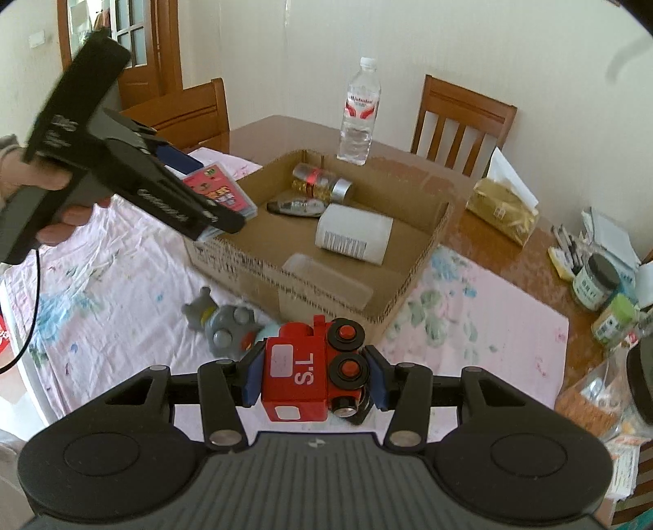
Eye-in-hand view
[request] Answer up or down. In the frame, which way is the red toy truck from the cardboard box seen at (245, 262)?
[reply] Down.
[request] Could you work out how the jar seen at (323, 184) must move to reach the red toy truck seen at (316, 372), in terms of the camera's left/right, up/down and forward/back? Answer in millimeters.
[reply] Left 10 millimeters, down 177 millimeters, back 304 millimeters.
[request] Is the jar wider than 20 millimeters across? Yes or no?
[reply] Yes.
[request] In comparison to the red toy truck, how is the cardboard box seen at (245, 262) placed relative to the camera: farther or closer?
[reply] Farther.
